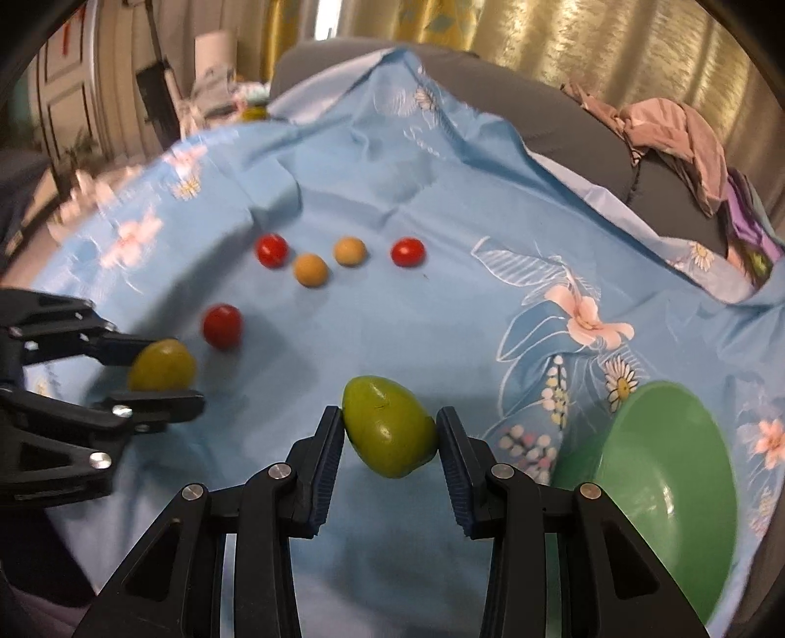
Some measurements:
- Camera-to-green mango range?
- Approximately 0.103 m.
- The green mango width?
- Approximately 0.030 m.
